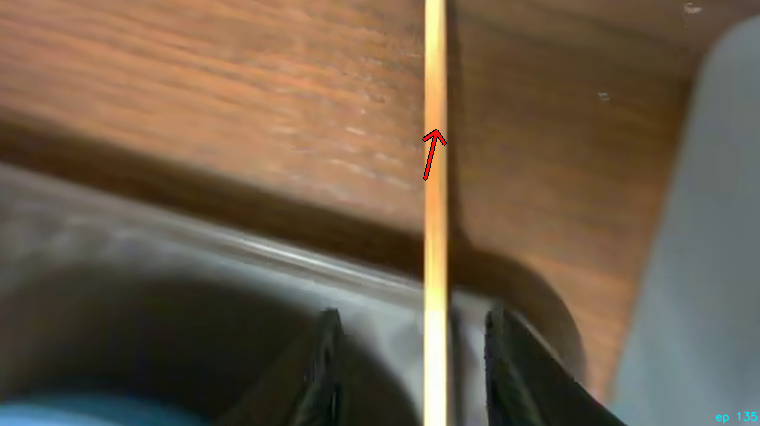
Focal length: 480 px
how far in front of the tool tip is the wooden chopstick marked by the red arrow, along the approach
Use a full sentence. The forward offset of the wooden chopstick marked by the red arrow from the gripper's fingertips along the gripper's pointing direction is 3.4 inches.
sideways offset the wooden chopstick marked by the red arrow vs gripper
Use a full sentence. Seen from the wrist camera, the wooden chopstick marked by the red arrow is offset from the fingertips by 0.4 inches right.
